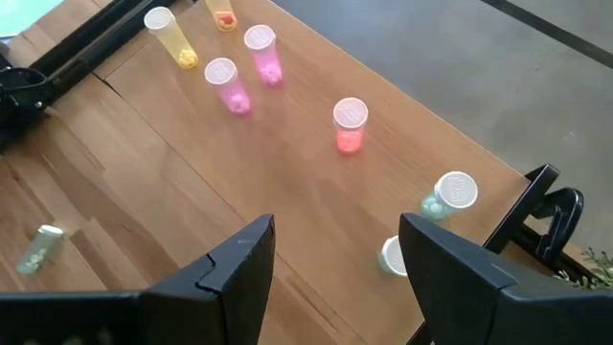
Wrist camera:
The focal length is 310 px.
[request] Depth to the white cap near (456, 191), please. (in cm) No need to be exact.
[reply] ~21 cm
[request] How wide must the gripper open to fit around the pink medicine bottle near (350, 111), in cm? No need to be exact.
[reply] ~2 cm
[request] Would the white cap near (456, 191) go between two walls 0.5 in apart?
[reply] no
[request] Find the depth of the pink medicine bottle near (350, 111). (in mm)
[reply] ~238 mm
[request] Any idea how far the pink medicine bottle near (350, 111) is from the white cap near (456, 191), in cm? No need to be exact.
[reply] ~10 cm
